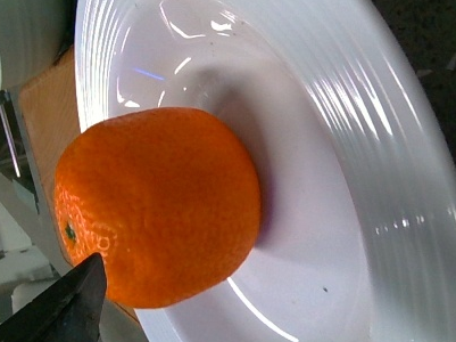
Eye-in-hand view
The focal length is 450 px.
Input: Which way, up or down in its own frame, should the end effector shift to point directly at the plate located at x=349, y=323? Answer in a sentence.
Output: For pointing at the plate located at x=349, y=323, the required vertical shift in the gripper's frame is down.
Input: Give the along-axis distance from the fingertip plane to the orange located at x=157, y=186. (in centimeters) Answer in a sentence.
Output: The forward offset of the orange located at x=157, y=186 from the gripper's fingertips along the gripper's pointing direction is 4.4 cm.
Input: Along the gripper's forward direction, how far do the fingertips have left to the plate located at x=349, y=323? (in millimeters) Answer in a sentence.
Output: The approach-axis offset between the TCP and the plate located at x=349, y=323 is 25 mm.
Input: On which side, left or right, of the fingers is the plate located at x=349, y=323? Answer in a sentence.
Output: The side of the gripper that the plate located at x=349, y=323 is on is the right.
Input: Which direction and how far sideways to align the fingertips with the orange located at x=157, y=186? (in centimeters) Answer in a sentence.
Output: The lateral shift required before the jaws line up with the orange located at x=157, y=186 is 3.5 cm left.
